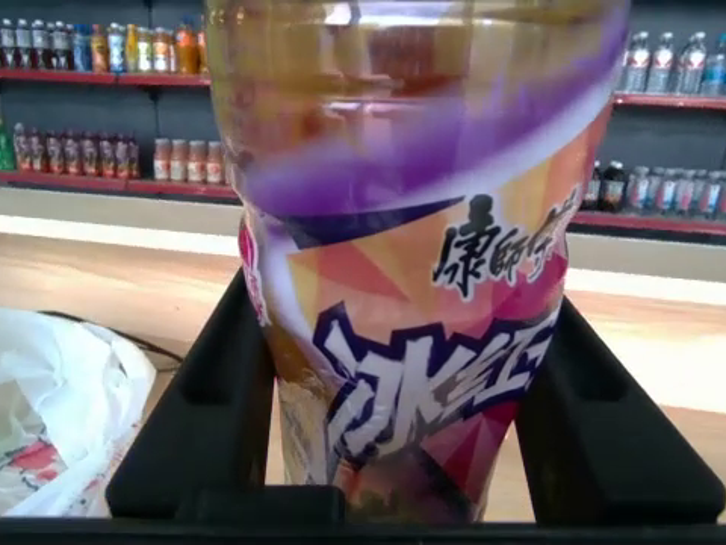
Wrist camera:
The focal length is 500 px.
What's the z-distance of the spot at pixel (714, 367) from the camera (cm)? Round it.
About 51 cm
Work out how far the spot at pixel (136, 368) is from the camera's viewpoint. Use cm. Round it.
About 43 cm
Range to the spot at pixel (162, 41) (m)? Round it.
About 1.77 m
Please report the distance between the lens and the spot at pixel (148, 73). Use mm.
About 1788 mm
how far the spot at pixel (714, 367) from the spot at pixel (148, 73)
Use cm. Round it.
About 189 cm
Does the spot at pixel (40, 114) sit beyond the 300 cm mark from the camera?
Nope
